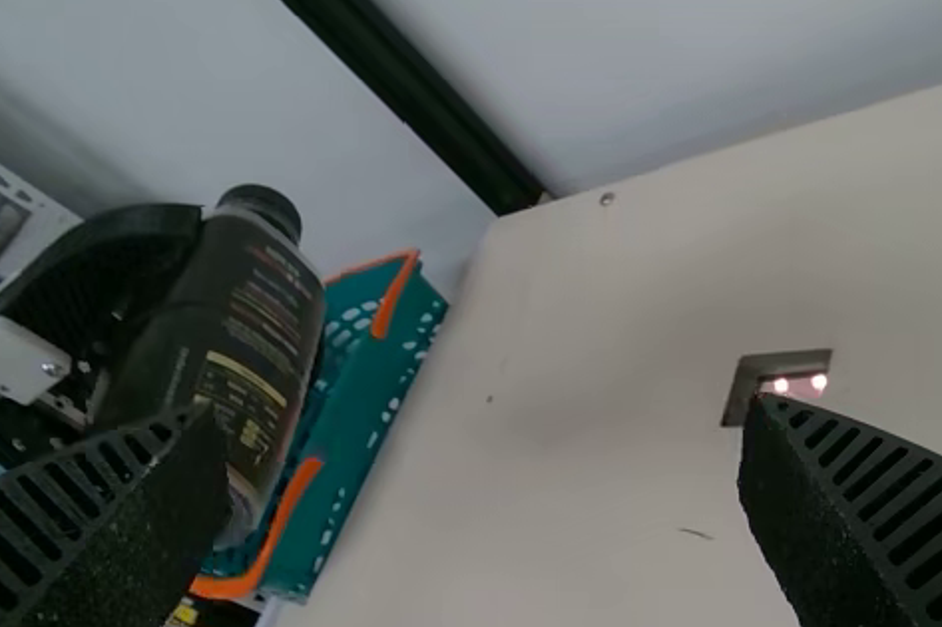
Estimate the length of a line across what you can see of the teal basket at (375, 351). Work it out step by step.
Actual size ≈ 37.3 cm
Edge pixels: (258, 591), (404, 253)
Size in the image = √((404 - 258)² + (591 - 253)²) = 368 px
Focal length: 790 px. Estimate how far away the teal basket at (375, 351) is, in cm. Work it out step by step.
Distance from the camera = focal length · actual size / size in the image = 790 · 37.3 / 368 = 80.1 cm
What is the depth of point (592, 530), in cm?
50.1
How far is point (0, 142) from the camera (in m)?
1.230
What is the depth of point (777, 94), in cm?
60.1
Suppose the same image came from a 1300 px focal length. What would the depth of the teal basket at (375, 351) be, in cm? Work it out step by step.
Distance from the camera = focal length · actual size / size in the image = 1300 · 37.3 / 368 = 131.8 cm
